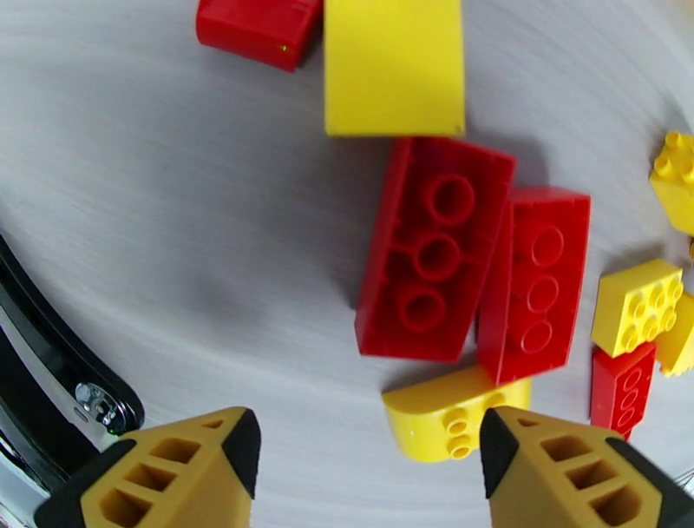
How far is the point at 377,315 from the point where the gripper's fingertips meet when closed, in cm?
3.6

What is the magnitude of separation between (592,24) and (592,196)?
75 mm

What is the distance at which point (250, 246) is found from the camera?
0.11m

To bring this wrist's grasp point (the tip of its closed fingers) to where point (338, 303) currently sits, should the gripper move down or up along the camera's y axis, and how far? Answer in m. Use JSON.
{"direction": "up", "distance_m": 0.033}

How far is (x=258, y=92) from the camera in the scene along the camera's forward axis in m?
0.10

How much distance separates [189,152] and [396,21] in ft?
0.23

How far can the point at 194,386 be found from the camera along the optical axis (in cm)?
12.5

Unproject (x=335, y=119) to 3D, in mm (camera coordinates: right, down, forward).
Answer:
(-5, -30, 75)

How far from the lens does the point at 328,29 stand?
0.07 meters

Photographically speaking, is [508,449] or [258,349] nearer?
[508,449]

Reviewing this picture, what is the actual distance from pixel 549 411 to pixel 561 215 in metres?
0.11

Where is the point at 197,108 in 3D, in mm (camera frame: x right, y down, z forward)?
(-49, -46, 97)

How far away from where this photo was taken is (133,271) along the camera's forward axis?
0.357 ft

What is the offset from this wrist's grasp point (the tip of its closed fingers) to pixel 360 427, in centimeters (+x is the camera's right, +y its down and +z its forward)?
(-0.1, 2.2, 4.9)

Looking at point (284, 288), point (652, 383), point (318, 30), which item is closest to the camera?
point (318, 30)

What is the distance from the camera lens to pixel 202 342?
0.393 ft

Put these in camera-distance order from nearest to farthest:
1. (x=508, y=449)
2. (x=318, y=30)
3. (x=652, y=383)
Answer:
1. (x=508, y=449)
2. (x=318, y=30)
3. (x=652, y=383)

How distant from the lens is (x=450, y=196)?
0.10 m

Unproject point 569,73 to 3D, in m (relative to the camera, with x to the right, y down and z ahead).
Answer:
(0.080, -0.069, 0.106)

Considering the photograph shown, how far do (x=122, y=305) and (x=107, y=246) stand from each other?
23 millimetres

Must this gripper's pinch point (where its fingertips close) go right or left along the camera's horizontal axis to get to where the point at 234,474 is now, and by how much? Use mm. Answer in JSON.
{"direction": "left", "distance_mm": 32}

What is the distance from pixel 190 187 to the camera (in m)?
0.10

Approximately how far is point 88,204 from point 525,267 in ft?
0.49

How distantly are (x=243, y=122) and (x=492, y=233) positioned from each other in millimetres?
79

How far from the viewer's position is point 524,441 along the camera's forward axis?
0.220ft

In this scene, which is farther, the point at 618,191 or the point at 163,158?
the point at 618,191

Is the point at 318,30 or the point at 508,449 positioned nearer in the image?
the point at 508,449
